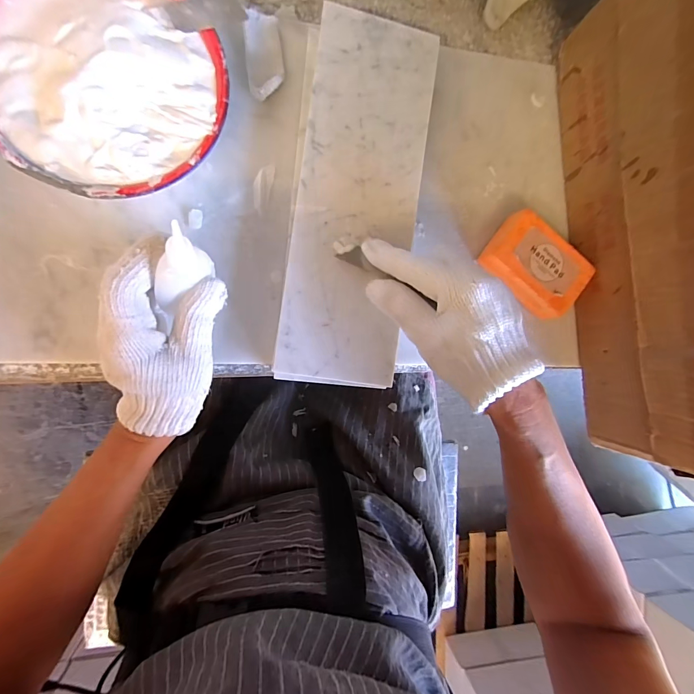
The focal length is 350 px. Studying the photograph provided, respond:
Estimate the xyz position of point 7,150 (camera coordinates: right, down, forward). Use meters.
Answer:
(-0.225, -0.130, 0.223)

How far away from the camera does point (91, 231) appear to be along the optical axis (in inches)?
10.84

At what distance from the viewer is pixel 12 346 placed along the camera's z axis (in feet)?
0.869

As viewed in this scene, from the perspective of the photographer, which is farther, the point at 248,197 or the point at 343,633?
the point at 248,197

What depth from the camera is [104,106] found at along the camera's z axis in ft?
0.769

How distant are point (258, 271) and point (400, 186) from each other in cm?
14.2

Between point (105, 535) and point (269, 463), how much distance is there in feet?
0.478

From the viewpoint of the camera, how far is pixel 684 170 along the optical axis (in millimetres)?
255

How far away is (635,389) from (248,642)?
34.8cm

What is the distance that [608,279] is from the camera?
1.071ft

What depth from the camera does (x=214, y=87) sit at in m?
0.251

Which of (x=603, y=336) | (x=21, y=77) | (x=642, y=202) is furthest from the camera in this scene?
(x=603, y=336)

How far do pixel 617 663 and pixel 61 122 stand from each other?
1.683ft

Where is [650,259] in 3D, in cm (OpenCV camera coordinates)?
(24.0, -7.0, 28.4)

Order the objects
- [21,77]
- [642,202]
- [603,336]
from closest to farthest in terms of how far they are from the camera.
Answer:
1. [21,77]
2. [642,202]
3. [603,336]

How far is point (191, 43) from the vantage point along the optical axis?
0.249 metres

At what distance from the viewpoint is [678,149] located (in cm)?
25.7

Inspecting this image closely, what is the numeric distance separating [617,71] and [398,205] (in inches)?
8.20

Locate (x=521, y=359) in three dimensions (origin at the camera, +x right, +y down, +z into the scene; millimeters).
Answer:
(115, 8, 235)

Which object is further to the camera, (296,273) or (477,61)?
(477,61)

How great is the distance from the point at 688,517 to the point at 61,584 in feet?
5.008

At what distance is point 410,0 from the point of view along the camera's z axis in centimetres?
34.0

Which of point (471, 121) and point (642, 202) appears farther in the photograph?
point (471, 121)
